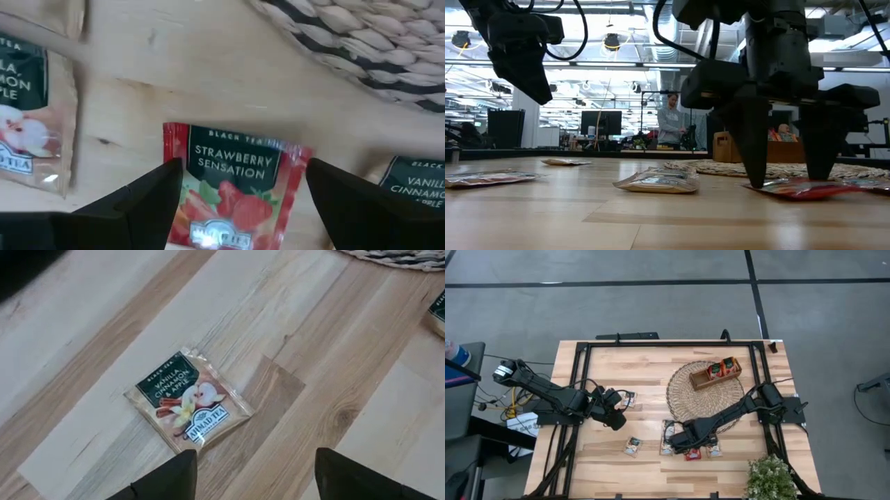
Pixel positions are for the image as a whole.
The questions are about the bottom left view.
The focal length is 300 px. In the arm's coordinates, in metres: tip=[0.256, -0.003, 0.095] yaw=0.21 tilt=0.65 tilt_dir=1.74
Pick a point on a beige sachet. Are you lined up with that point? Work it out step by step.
Beige sachet: at (189, 402)
Going straight down, the gripper lands at: (242, 481)
Error right in the image ~ -0.039 m
Error up in the image ~ 0.057 m
Image right, in the arm's axes = (cos(yaw), sin(yaw)) = (cos(0.21), sin(0.21)) = (0.978, 0.208)
Image up, in the arm's axes = (-sin(yaw), cos(yaw)) = (-0.208, 0.978)
Move = error right * image right + error up * image up = -0.039 * (0.978, 0.208) + 0.057 * (-0.208, 0.978) = (-0.050, 0.048) m
New position = tip + move = (0.256, -0.003) + (-0.050, 0.048) = (0.206, 0.045) m
Distance to move = sqrt((-0.050)**2 + 0.048**2) = 0.069 m
Lined up (within 0.02 m)? 0.069 >= 0.02, so no
